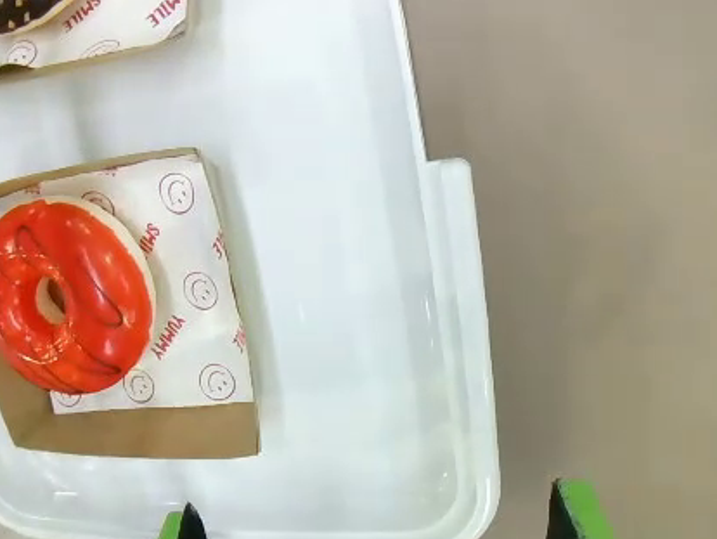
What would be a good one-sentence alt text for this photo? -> A red-glazed donut sits in a paper-lined cardboard tray inside a white plastic bin, seen from above.
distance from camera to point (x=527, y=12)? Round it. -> 22 cm.
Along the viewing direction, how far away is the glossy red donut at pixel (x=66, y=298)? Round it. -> 24 cm.
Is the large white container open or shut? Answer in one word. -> Open
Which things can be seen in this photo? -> Two donuts, cardboard trays, printed paper liners, a white bin, green-tipped gripper fingers
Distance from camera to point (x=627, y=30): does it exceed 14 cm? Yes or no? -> Yes.
